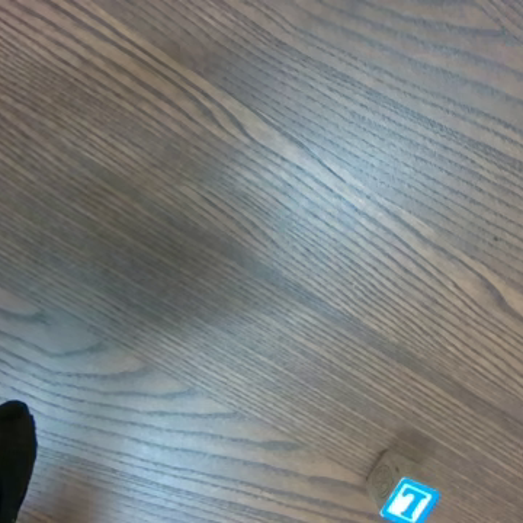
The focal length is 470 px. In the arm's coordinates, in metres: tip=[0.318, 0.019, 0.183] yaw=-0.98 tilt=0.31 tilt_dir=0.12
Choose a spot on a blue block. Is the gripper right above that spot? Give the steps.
Blue block: pixel (413, 499)
Going straight down, the gripper lands at: (229, 261)
Offset right in the image ≈ 0.113 m
Offset up in the image ≈ -0.149 m
Image right, in the arm's axes = (cos(yaw), sin(yaw)) = (cos(-0.98), sin(-0.98)) = (0.557, -0.830)
Image up, in the arm's axes = (-sin(yaw), cos(yaw)) = (0.830, 0.557)
Move = offset right × image right + offset up × image up = 0.113 × (0.557, -0.830) + (-0.149) × (0.830, 0.557) = (-0.061, -0.177) m
Goal = tip + move = (0.318, 0.019) + (-0.061, -0.177) = (0.257, -0.158) m
Length of the move = √((-0.061)² + (-0.177)²) = 0.187 m
Lined up (within 0.02 m)? 0.187 ≥ 0.02, so no
